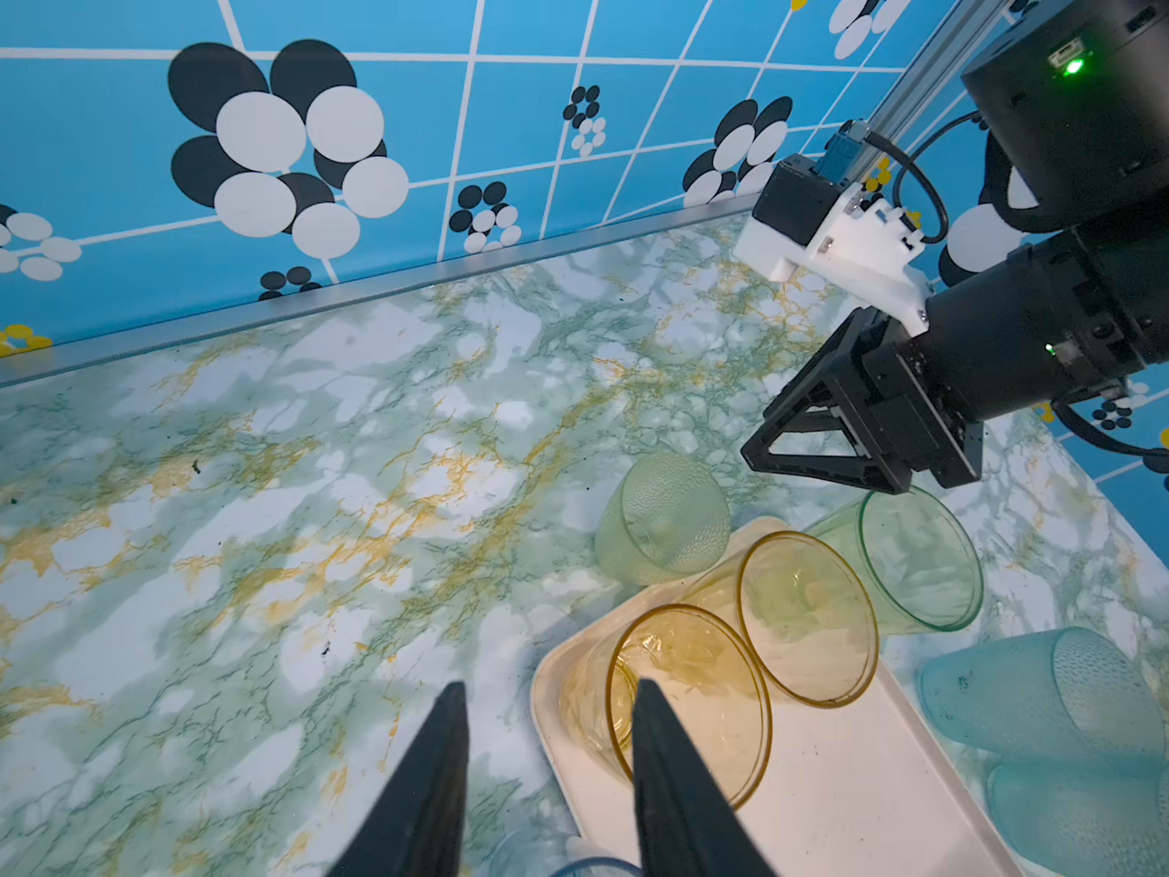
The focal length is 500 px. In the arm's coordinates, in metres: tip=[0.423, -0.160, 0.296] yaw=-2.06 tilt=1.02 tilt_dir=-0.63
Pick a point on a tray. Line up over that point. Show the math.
Tray: at (863, 818)
Spot straight below the gripper: (444, 730)
Error right in the picture ≈ 0.306 m
Error up in the picture ≈ -0.051 m
Picture right, in the arm's axes = (cos(yaw), sin(yaw)) = (cos(-2.06), sin(-2.06)) = (-0.470, -0.883)
Picture up, in the arm's axes = (-sin(yaw), cos(yaw)) = (0.883, -0.470)
Move = error right × picture right + error up × picture up = 0.306 × (-0.470, -0.883) + (-0.051) × (0.883, -0.470) = (-0.189, -0.246) m
Goal = tip + move = (0.423, -0.160) + (-0.189, -0.246) = (0.234, -0.406) m
Length of the move = √((-0.189)² + (-0.246)²) = 0.310 m
Lined up already (within 0.02 m)? 0.310 ≥ 0.02, so no
